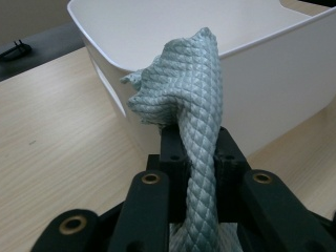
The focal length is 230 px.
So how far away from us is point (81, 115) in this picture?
approximately 33.0 cm
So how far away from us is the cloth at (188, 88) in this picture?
approximately 8.7 cm
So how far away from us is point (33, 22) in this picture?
approximately 133.6 cm
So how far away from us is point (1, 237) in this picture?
approximately 22.1 cm
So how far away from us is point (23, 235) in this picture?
approximately 21.9 cm
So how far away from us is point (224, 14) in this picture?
approximately 32.4 cm
